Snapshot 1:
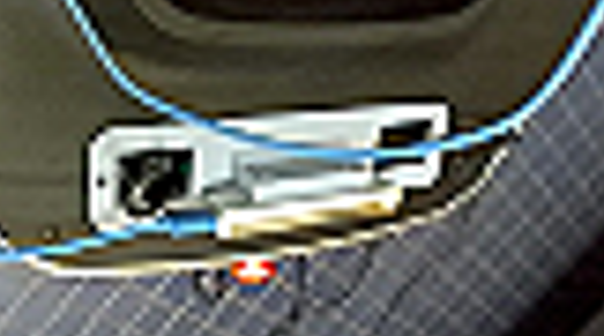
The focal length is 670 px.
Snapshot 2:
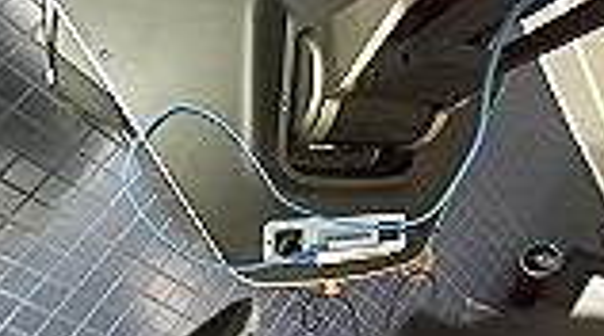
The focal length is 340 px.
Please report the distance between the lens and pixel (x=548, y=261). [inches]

about 45.6in

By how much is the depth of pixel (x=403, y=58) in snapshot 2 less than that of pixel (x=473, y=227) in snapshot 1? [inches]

31.3in

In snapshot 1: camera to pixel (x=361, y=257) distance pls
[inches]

about 39.4in

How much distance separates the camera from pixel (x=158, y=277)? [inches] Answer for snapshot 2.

about 26.8in

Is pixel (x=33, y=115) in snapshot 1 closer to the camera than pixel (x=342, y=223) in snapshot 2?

yes

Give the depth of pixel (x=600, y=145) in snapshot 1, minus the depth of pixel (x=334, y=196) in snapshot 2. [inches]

29.2in

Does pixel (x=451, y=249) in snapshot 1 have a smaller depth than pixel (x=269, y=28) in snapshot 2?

no

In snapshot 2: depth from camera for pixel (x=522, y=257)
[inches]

about 47.1in

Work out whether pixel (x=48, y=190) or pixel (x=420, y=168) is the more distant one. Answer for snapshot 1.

pixel (x=420, y=168)

